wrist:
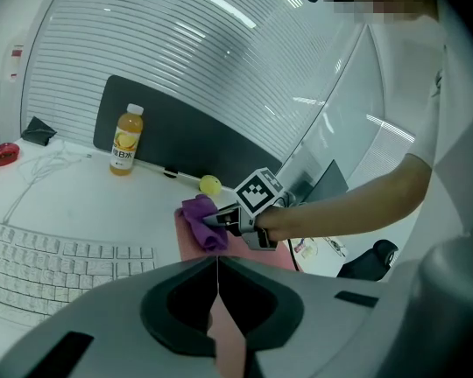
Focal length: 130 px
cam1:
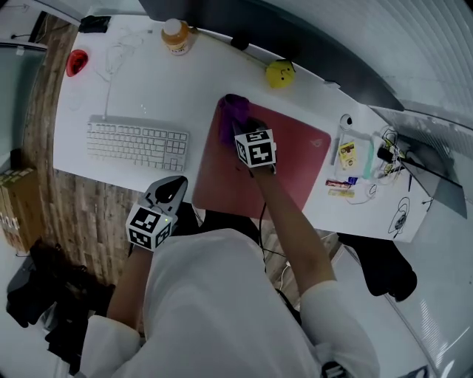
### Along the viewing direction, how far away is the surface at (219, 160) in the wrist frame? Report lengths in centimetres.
52.0 centimeters

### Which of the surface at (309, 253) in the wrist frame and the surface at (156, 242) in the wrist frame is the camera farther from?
the surface at (309, 253) in the wrist frame

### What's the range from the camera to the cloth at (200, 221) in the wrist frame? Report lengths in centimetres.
31.8 centimeters

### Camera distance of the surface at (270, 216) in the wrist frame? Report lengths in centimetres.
24.4 centimeters

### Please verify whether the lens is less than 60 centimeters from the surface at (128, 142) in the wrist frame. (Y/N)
Y

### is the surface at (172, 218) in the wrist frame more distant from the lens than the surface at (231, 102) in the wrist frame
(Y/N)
N

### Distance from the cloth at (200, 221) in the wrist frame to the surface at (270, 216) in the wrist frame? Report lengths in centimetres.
17.3 centimeters

